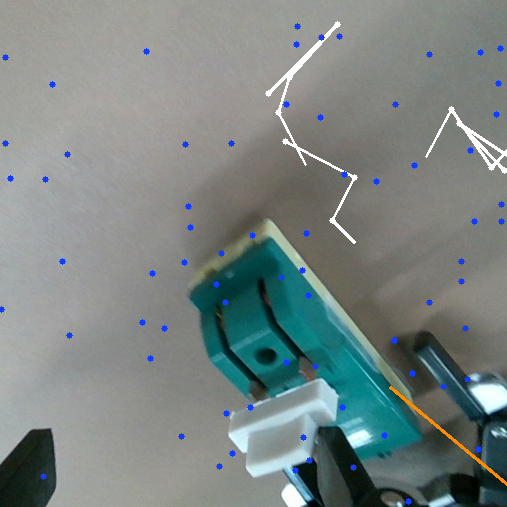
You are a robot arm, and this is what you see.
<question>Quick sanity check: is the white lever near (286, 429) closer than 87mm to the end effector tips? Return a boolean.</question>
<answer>True</answer>
